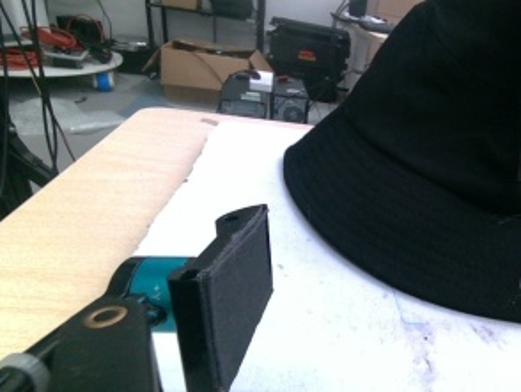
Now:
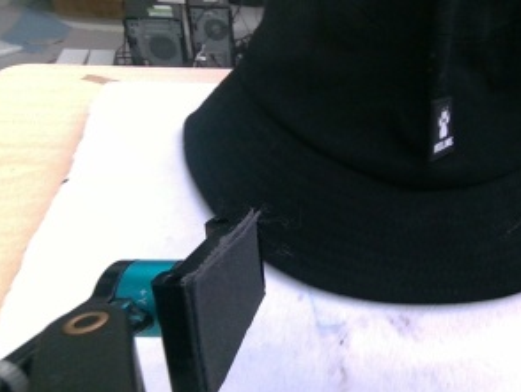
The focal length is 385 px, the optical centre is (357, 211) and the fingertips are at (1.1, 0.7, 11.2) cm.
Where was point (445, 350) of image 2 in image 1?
out of view
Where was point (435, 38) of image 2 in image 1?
out of view
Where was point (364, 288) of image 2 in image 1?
[447, 295]
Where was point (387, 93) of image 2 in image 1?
[478, 123]
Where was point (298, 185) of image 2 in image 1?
[389, 197]
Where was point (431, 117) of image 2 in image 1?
out of view
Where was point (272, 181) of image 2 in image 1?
[365, 193]
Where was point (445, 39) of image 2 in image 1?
out of view
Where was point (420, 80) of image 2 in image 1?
[510, 115]
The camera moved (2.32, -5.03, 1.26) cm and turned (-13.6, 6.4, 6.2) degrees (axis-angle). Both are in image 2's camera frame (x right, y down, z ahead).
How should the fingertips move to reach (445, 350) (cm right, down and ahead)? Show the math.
Match in image 1: out of view, so can't triangulate
Estimated depth ~ 19.3 cm
Right of the camera = (x - centre x) * depth / focal length = (445 - 357) * 19.3 / 385 = 4.4 cm
Down from the camera = (y - centre y) * depth / focal length = (350 - 211) * 19.3 / 385 = 7.0 cm
Offset = (right, down, depth) - fingertips = (4.4, 7.0, 19.3) - (1.1, 0.7, 11.2) = (3.3, 6.3, 8.1) cm
Would closing now pinch that exact spot? no
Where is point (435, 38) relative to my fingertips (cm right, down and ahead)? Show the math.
Match in image 1: out of view, so can't triangulate
Estimated depth ~ 18.6 cm
Right of the camera = (x - centre x) * depth / focal length = (435 - 357) * 18.6 / 385 = 3.8 cm
Down from the camera = (y - centre y) * depth / focal length = (38 - 211) * 18.6 / 385 = -8.4 cm
Offset = (right, down, depth) - fingertips = (3.8, -8.4, 18.6) - (1.1, 0.7, 11.2) = (2.7, -9.1, 7.4) cm
Would closing now pinch that exact spot? no
